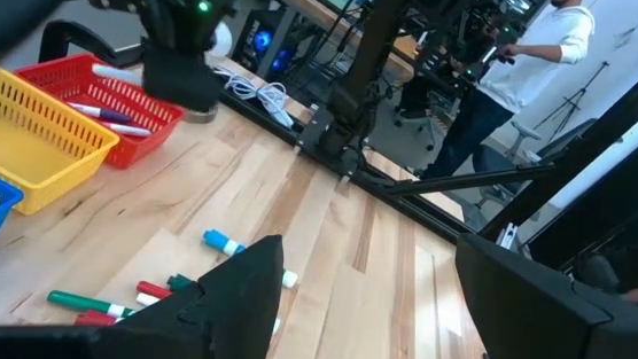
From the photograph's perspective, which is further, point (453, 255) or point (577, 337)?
point (453, 255)

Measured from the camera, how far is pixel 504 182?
647 mm

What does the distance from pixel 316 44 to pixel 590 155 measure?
2634 millimetres

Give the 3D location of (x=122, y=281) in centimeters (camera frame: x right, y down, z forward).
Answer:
(-18.9, 9.8, 36.4)

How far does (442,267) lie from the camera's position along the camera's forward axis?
658 mm

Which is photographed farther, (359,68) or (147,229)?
(359,68)

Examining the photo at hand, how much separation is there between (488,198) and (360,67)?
234.3cm

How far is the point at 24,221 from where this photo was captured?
362mm

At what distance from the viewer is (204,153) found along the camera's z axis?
0.57 m

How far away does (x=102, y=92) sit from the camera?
0.53 meters

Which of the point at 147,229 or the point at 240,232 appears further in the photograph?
the point at 240,232

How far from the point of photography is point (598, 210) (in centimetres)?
255.2

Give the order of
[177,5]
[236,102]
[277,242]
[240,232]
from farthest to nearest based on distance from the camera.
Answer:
[236,102]
[240,232]
[177,5]
[277,242]

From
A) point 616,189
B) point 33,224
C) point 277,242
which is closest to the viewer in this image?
point 277,242

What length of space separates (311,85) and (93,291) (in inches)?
100.22

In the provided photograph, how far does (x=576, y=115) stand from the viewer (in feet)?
12.46

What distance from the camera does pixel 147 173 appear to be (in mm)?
482

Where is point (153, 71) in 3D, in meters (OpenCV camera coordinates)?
(-0.135, -0.088, 0.313)

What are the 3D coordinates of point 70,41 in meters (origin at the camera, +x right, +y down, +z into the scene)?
(-0.368, -0.204, 0.572)

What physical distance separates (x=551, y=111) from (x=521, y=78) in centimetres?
220.6

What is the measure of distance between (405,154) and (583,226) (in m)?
1.48

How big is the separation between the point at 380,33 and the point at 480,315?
1.692ft

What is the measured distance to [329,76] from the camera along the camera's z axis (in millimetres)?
3031
